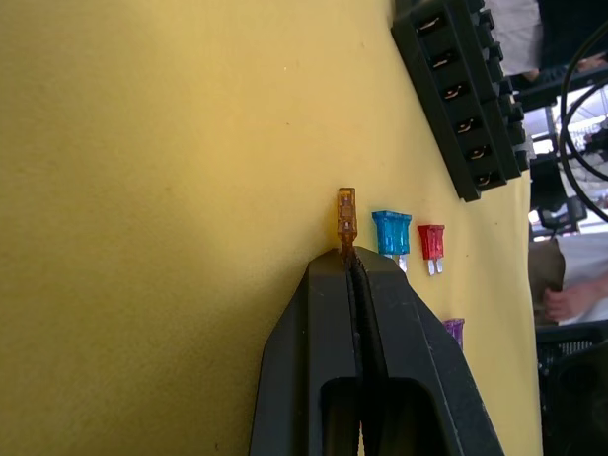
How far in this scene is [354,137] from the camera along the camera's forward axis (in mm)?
121

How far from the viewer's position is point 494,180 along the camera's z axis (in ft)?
0.647

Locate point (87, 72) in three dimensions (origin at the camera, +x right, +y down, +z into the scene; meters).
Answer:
(-0.034, -0.024, 0.061)

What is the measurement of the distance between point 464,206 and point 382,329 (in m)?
0.165

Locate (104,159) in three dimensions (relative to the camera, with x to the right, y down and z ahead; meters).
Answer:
(-0.031, -0.011, 0.061)

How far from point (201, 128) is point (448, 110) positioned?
14.2 centimetres

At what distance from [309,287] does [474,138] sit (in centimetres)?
14.6

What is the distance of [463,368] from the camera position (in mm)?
61

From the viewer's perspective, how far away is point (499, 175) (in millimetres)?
194

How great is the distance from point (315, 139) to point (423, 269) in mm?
74

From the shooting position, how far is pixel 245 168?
0.082 m

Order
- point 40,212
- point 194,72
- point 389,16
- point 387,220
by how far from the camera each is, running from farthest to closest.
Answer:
point 389,16 → point 387,220 → point 194,72 → point 40,212

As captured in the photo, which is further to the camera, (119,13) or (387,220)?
(387,220)

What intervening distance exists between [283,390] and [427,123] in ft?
0.520

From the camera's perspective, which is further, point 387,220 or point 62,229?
point 387,220

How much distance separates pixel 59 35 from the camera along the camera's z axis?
5.8cm

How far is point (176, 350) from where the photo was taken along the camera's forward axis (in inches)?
2.53

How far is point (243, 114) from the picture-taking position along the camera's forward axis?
8.4 cm

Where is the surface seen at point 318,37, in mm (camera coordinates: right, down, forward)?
(4, -56, 114)

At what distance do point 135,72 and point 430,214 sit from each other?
0.428 feet

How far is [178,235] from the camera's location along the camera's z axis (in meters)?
0.068

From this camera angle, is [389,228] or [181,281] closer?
[181,281]

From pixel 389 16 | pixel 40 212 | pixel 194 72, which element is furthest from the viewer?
pixel 389 16
